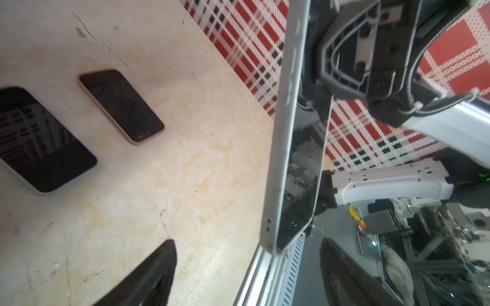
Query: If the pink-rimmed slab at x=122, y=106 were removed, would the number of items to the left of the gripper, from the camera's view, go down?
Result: yes
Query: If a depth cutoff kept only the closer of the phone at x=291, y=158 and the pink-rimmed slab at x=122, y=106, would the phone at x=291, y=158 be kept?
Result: yes
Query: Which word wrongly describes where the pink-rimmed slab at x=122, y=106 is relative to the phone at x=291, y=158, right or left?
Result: right
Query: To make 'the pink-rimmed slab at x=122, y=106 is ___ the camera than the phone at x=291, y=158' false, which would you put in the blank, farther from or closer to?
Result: closer to
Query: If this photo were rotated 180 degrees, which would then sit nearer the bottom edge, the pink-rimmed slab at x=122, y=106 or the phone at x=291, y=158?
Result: the pink-rimmed slab
